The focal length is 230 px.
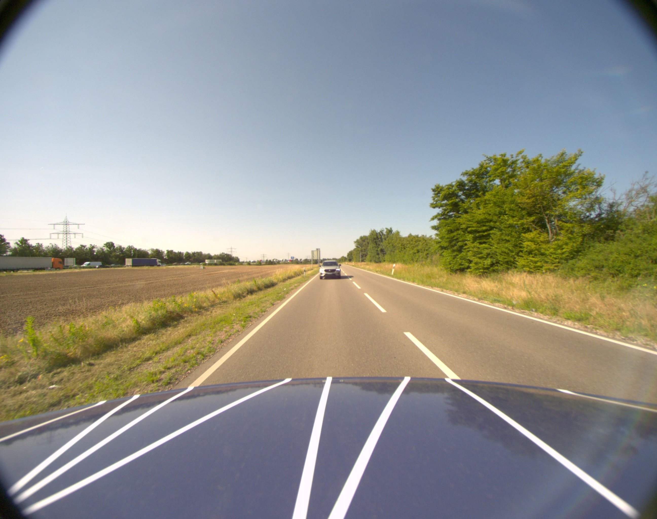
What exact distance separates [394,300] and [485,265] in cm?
694

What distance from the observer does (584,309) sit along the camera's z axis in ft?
20.0

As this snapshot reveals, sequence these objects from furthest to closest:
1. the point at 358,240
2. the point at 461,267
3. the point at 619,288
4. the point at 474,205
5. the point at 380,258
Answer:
1. the point at 358,240
2. the point at 380,258
3. the point at 461,267
4. the point at 474,205
5. the point at 619,288

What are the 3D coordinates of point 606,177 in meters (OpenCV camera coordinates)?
(9.63, -2.94, 8.04)

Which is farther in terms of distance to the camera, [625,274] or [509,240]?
[509,240]

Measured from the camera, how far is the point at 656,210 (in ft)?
25.5

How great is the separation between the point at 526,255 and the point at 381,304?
764 centimetres

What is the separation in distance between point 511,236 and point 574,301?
5058mm

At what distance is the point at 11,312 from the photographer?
11.4 m

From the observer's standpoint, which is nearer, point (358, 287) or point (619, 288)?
point (619, 288)

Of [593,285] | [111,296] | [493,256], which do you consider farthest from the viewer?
[111,296]

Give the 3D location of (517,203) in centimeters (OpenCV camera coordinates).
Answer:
(884, -274, 1084)

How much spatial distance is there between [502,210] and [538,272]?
3.43 metres

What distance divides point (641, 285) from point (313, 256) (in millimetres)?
48220

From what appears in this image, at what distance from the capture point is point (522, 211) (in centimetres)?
1099

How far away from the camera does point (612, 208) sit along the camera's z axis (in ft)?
28.7

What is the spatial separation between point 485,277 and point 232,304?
13.7 meters

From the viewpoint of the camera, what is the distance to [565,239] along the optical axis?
9475mm

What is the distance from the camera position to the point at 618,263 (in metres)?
7.17

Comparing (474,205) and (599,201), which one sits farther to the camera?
(474,205)

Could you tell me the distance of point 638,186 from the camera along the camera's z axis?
8.32 m

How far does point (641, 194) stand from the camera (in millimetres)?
9515

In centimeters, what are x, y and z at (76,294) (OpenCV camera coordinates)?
(-2102, 268, 1915)
